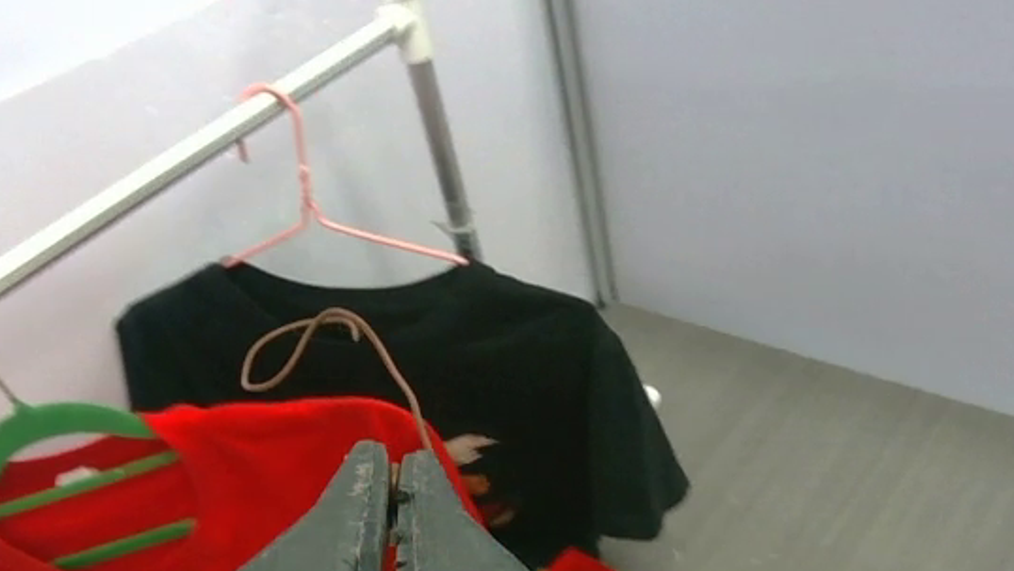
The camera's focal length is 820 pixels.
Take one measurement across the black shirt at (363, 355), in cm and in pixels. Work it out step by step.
Real span ≈ 45.0 cm
Edge pixels: (180, 282), (686, 485)
Span in pixels = √((686 - 180)² + (485 - 282)²) = 545 px
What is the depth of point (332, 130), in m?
0.80
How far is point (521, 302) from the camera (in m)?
0.59
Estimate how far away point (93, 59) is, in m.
0.64
